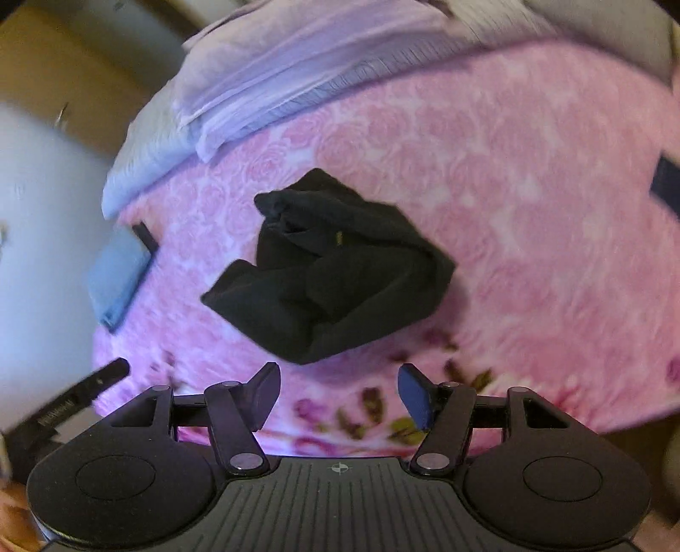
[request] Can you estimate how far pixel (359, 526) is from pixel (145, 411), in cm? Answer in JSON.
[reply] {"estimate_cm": 6.6}
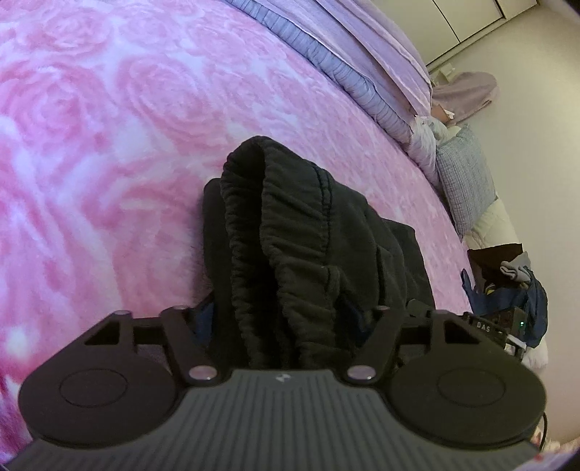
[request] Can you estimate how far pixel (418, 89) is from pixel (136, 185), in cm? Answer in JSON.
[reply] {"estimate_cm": 78.2}
